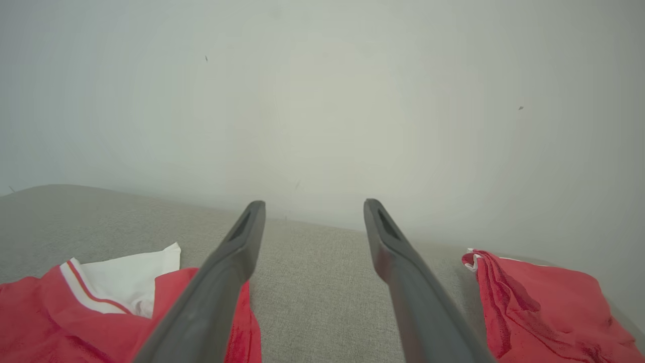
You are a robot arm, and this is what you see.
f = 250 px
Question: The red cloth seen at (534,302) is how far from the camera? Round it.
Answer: 20 centimetres

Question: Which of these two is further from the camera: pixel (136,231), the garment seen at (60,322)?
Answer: pixel (136,231)

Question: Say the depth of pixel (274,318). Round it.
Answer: 24 centimetres

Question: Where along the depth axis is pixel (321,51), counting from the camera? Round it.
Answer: 43 centimetres

